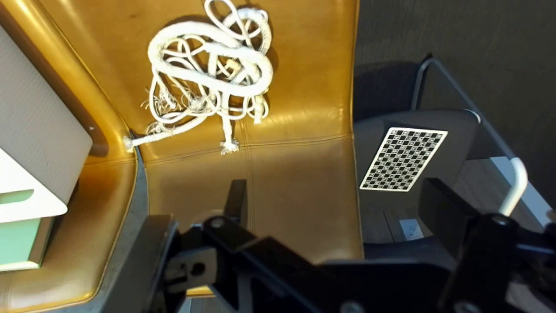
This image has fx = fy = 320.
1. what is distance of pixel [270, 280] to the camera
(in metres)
0.085m
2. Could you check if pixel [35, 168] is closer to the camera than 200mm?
no
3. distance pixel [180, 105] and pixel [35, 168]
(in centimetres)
23.9cm
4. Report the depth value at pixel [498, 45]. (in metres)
1.288m
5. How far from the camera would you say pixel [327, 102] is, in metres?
0.578m
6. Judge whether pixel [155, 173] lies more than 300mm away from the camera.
yes
